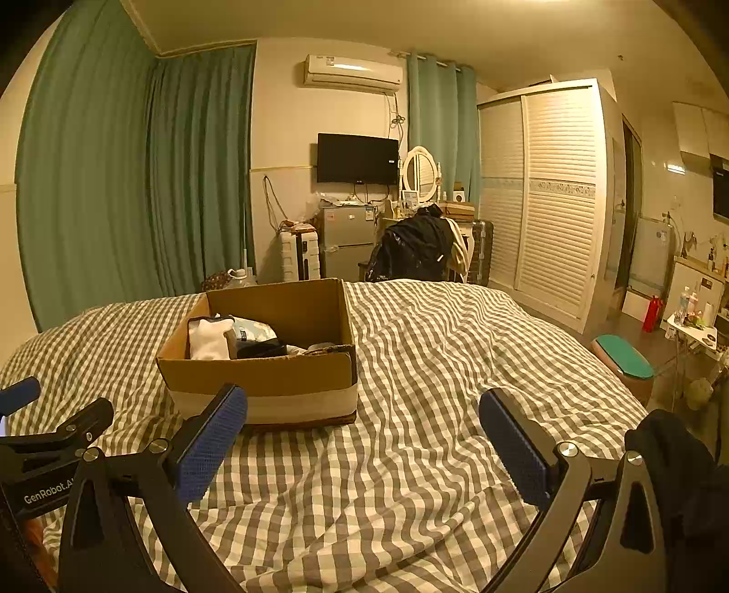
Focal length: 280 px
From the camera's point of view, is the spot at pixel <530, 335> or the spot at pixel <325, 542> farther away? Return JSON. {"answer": "spot at pixel <530, 335>"}
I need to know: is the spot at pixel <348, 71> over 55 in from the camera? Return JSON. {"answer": true}
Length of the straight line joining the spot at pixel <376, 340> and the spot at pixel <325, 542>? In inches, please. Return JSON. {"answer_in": 13}
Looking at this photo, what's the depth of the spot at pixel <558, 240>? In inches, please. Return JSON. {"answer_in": 75}
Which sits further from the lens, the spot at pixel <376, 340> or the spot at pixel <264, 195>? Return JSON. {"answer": "spot at pixel <264, 195>"}
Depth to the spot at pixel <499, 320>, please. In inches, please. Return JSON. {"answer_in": 21}
